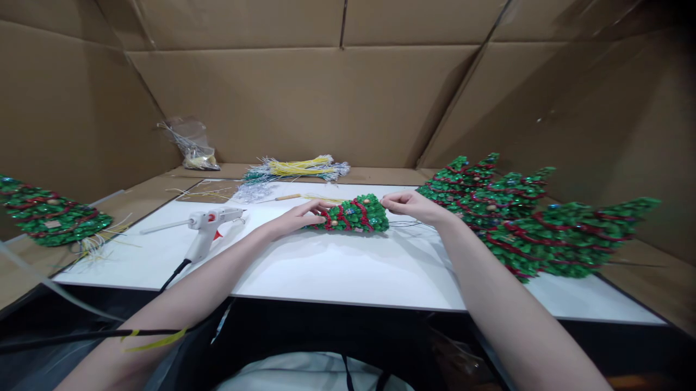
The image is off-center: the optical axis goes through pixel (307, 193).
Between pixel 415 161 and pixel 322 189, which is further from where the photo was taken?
pixel 415 161

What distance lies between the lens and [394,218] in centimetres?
39.1

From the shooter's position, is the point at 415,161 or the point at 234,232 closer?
the point at 234,232

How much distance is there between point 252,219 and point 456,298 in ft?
1.27

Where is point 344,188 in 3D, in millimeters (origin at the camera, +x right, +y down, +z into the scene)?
(116, -22, 528)

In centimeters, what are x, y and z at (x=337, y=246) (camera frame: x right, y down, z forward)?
(5.8, 13.2, 32.3)

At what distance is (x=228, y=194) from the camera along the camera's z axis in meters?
0.49

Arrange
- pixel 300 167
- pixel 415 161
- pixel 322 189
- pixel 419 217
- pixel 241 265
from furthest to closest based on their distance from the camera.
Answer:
1. pixel 415 161
2. pixel 300 167
3. pixel 322 189
4. pixel 419 217
5. pixel 241 265

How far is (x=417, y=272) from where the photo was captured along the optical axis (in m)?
0.27

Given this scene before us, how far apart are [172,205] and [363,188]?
0.54 m

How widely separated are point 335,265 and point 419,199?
20.7cm

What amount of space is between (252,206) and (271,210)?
0.06 metres

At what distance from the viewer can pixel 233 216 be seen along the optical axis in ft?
1.10

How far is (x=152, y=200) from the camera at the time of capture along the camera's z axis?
457mm

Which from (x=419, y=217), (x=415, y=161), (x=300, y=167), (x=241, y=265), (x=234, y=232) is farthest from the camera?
(x=415, y=161)

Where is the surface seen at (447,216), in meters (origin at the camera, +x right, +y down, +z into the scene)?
(0.218, 0.045, 0.264)

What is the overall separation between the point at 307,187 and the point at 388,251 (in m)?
0.31

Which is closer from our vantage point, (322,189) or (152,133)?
(322,189)

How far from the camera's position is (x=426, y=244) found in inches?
12.93

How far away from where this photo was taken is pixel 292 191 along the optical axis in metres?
0.51

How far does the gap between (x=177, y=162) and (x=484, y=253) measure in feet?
3.03

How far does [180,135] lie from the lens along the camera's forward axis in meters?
0.63

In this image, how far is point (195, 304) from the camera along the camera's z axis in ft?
0.67
